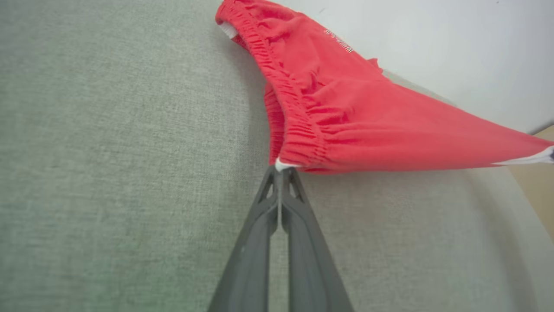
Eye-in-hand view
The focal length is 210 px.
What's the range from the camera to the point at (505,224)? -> about 28.3 centimetres
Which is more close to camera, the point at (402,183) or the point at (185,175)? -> the point at (185,175)
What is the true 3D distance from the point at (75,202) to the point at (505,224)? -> about 46.7 centimetres
